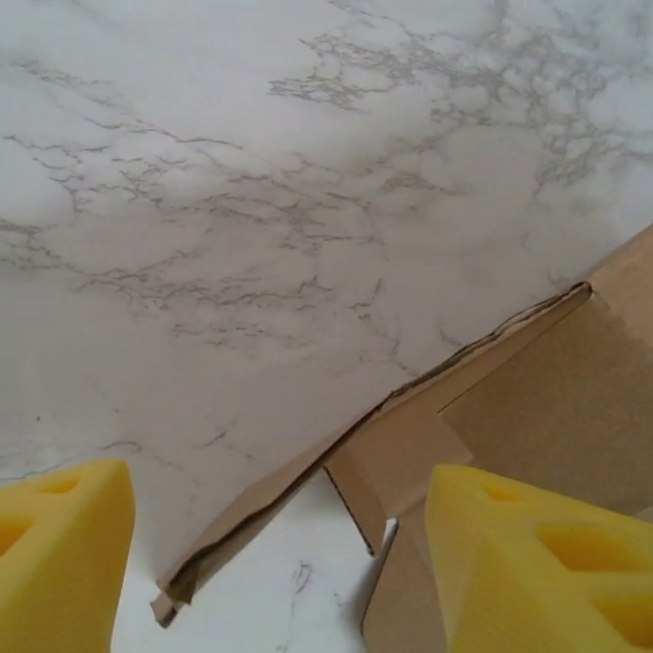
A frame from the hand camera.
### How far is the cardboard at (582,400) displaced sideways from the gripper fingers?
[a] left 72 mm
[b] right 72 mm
[b]

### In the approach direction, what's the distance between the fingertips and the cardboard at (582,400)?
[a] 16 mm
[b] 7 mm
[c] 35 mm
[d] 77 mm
[c]

